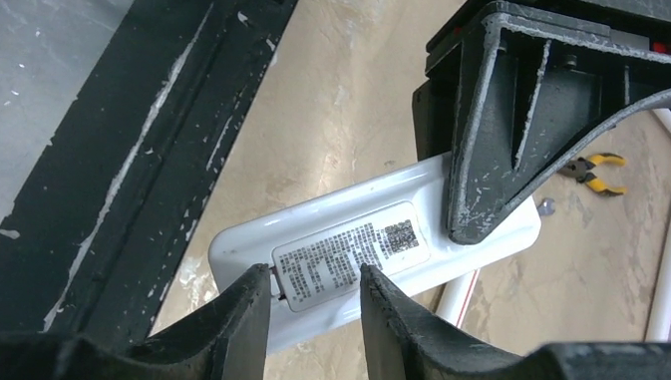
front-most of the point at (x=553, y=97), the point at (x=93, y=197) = the point at (x=553, y=97)
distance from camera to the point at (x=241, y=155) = 0.340 m
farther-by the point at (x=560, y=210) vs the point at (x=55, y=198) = 0.270 m
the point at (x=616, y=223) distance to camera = 0.603 m
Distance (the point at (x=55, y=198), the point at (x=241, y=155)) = 0.131 m
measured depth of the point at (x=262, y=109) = 0.352 m
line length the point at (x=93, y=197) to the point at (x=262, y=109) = 0.143 m
